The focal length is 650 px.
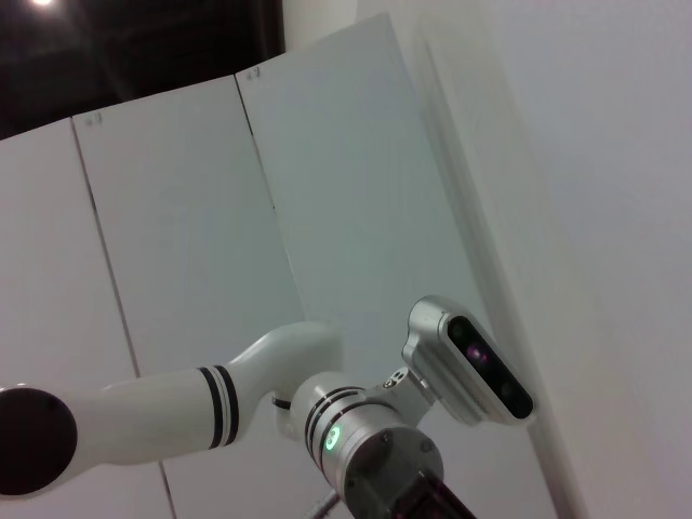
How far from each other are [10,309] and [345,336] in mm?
717

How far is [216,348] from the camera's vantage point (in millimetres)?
1397

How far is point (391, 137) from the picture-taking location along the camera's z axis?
4.472 feet

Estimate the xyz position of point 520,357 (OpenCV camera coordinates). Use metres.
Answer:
(0.311, 0.179, 1.224)

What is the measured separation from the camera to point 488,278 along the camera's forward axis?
4.184 feet

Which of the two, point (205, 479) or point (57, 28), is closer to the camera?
point (205, 479)

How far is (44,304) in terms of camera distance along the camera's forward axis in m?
1.409

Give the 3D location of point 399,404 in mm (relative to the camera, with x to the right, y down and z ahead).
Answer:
(31, 96, 437)

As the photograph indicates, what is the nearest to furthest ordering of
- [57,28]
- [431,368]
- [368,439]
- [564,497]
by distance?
[368,439] → [431,368] → [564,497] → [57,28]

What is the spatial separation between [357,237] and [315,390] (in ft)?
3.017

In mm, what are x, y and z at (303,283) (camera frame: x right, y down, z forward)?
(-107, 47, 1389)

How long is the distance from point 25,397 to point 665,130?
57.6cm

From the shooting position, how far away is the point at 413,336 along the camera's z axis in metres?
0.444

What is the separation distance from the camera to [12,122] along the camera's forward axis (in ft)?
12.656

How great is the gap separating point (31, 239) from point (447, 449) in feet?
3.230

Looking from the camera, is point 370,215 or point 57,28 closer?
point 370,215

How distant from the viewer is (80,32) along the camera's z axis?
11.452ft

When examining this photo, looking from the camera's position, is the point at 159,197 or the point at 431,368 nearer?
the point at 431,368

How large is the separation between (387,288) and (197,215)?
44.3cm

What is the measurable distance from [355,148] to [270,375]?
94.0cm

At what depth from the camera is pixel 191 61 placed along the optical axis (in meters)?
3.939

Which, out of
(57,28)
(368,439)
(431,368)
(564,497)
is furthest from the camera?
(57,28)

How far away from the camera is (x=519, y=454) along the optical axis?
1.299 m
